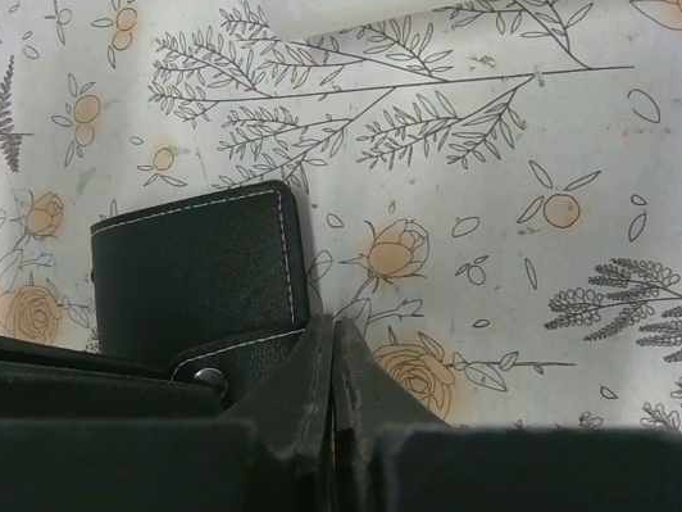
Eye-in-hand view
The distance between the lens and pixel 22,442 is 3.3 cm.
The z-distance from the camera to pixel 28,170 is 21.7 cm.
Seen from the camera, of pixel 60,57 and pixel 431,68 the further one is pixel 60,57.
